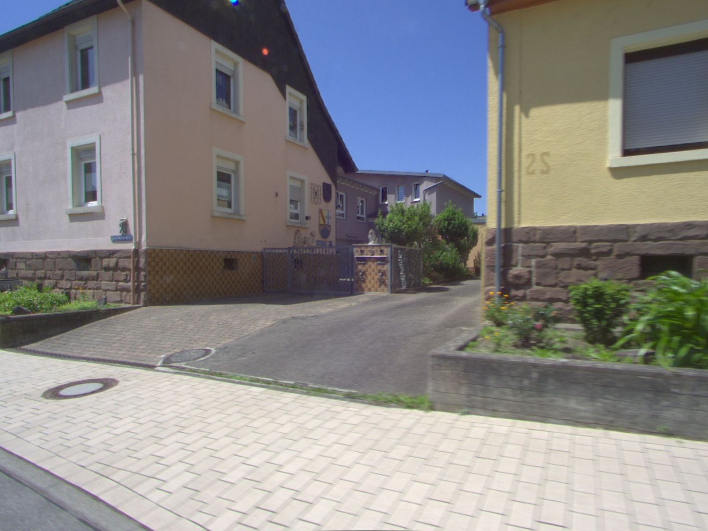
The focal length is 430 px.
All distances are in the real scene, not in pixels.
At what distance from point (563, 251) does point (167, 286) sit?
900cm

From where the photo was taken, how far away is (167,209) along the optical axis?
10983mm

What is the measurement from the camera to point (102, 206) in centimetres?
1116

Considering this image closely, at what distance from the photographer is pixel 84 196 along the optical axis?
39.2ft

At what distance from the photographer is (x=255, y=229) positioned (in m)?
13.8

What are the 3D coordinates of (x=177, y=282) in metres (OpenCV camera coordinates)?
(-4.46, 0.43, 11.14)

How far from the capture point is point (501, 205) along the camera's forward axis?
21.2ft

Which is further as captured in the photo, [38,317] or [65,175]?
[65,175]

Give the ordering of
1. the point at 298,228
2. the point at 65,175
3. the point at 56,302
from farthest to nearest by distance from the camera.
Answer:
the point at 298,228 > the point at 65,175 > the point at 56,302

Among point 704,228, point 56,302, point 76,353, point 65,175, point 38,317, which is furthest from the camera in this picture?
point 65,175

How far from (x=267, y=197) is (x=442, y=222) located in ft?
25.6

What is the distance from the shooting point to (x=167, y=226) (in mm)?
10979

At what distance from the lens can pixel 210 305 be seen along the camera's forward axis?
408 inches

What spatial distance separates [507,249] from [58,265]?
38.7 feet

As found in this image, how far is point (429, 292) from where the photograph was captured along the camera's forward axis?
12368mm

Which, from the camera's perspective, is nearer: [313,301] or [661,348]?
[661,348]

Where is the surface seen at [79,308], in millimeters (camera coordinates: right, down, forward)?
(-5760, 863, 9289)

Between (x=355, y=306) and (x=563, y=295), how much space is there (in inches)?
178

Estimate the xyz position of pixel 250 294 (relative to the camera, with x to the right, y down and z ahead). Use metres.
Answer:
(-3.07, 0.85, 12.98)

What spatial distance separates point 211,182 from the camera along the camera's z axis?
40.1 feet

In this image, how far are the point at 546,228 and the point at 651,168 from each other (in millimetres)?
1470

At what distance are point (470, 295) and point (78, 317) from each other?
916 cm

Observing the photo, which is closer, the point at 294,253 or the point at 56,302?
the point at 56,302
